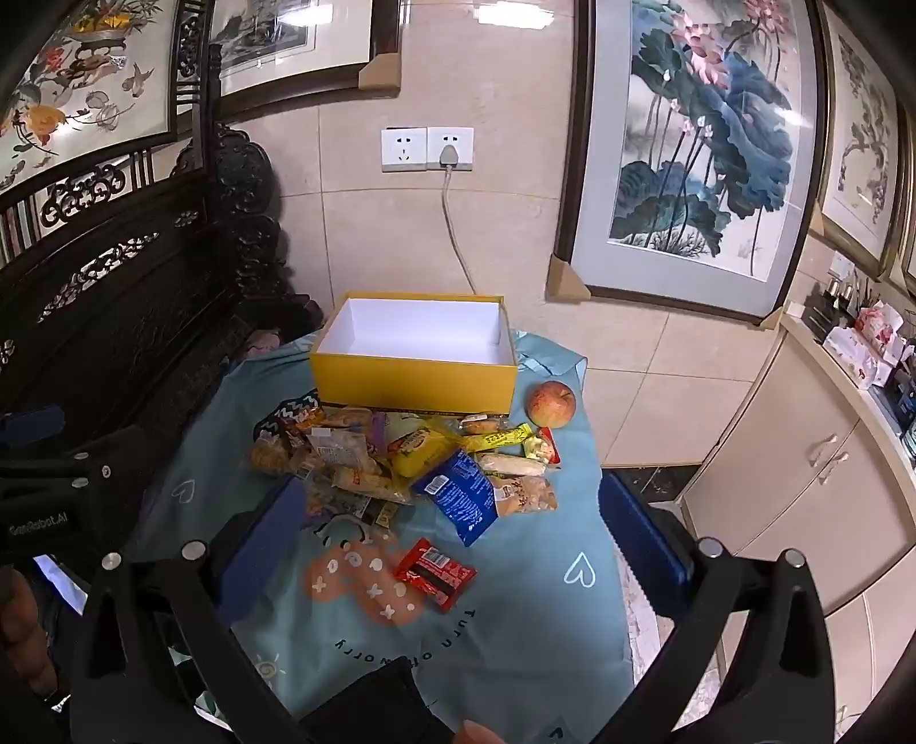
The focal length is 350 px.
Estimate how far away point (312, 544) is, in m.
0.392
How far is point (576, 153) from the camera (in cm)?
50.7
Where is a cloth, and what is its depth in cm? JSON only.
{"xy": [529, 657], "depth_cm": 29.0}
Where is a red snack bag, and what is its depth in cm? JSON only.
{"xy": [437, 574], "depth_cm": 36.1}
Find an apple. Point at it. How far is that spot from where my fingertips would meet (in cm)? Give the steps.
Where the fingertips would meet: pixel (457, 471), depth: about 12.9 cm
Apple: pixel (551, 401), depth: about 54.1 cm
Forward = object depth - fingertip depth = 54.1 - 12.9 = 41.2 cm
Right of the fingertips: about 15.3 cm
Down from the fingertips: about 0.6 cm
Straight-line distance = sqrt(forward^2 + right^2 + down^2) = sqrt(41.2^2 + 15.3^2 + 0.6^2) = 44.0 cm
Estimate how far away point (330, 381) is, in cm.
54.8
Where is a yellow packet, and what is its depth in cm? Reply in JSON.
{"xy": [475, 443], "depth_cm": 50.3}
